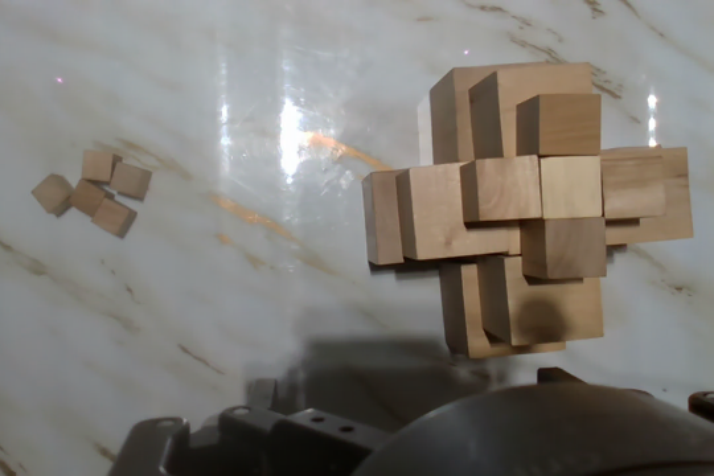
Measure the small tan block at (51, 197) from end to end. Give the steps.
Actual size ≈ 2.5 cm
Opposite edges: (42, 207), (68, 181)
Apparent size = √((68 - 42)² + (207 - 181)²) = 37 px
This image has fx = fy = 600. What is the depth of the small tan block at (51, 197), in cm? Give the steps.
Distance from the camera = focal length × actual size / apparent size = 600 × 2.5 / 37 = 40.5 cm
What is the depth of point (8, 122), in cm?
42.6
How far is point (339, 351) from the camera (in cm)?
42.9
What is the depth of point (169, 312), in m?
0.429
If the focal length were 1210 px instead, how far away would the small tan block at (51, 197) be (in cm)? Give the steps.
Distance from the camera = focal length × actual size / apparent size = 1210 × 2.5 / 37 = 81.8 cm
